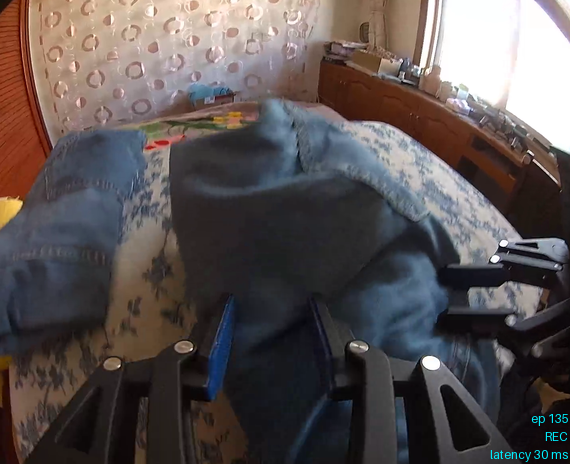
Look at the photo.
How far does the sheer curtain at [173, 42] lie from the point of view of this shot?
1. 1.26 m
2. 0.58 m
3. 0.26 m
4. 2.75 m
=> 1. 1.26 m
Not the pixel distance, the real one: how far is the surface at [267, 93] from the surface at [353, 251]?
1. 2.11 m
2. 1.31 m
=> 1. 2.11 m
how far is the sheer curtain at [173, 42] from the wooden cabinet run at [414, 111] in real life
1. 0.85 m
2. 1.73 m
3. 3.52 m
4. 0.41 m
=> 2. 1.73 m
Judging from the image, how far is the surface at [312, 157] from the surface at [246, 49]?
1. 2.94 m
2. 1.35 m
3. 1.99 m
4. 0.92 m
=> 3. 1.99 m
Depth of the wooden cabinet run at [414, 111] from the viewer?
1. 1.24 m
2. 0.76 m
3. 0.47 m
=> 1. 1.24 m
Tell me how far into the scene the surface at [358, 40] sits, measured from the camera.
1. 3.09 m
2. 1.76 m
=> 2. 1.76 m
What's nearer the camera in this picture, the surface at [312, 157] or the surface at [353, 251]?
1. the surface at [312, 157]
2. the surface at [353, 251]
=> 2. the surface at [353, 251]
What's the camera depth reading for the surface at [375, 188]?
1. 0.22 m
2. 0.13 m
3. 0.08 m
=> 2. 0.13 m
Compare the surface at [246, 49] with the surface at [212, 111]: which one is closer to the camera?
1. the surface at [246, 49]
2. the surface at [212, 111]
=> 2. the surface at [212, 111]
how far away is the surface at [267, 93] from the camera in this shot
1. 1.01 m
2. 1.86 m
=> 2. 1.86 m
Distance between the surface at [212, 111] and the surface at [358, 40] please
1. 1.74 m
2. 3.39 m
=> 1. 1.74 m
